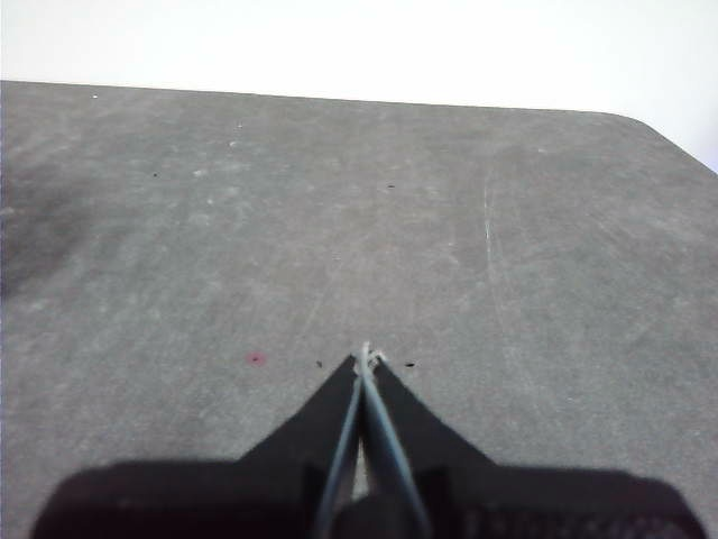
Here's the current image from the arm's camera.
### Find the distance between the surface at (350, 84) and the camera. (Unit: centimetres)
71.1 centimetres, roughly.

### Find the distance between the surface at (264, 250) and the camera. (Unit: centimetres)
38.6 centimetres, roughly.

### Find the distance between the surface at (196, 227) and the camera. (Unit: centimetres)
40.8 centimetres, roughly.

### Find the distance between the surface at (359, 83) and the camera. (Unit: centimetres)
71.0 centimetres, roughly.

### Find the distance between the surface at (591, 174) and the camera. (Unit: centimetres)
55.4 centimetres, roughly.

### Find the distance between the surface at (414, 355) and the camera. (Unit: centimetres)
30.5 centimetres, roughly.

